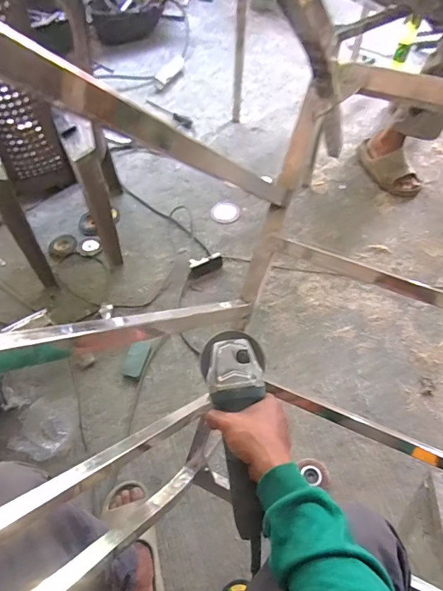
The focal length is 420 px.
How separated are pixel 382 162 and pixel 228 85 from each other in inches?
35.01

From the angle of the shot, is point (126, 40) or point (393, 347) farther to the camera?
point (126, 40)

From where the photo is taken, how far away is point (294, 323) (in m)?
1.288

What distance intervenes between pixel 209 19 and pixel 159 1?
0.903 ft

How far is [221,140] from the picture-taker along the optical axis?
6.297ft

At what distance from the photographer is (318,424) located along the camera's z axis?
3.537ft

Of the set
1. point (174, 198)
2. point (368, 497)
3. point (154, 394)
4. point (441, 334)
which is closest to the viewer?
point (368, 497)

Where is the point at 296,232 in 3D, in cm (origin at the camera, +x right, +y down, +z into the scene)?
(26.3, -20.0, 154.3)

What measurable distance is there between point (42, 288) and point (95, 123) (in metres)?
0.525

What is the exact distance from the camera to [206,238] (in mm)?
1520

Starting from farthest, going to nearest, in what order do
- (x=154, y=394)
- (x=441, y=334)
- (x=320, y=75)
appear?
(x=441, y=334) → (x=154, y=394) → (x=320, y=75)

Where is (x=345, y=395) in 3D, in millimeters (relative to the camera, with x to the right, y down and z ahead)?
(343, 283, 1117)

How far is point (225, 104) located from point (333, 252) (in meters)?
0.974

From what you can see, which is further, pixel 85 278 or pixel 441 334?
pixel 85 278

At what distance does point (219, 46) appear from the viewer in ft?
7.934

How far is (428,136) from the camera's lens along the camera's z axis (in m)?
1.605

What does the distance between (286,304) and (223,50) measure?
1.621 m

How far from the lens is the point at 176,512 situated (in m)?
0.919

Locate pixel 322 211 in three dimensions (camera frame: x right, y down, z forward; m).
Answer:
(0.372, -0.284, 1.630)

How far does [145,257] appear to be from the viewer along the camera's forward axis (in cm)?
148.4

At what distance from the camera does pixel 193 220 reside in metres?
1.578

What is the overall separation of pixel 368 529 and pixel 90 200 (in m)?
1.153

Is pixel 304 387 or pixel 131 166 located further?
pixel 131 166
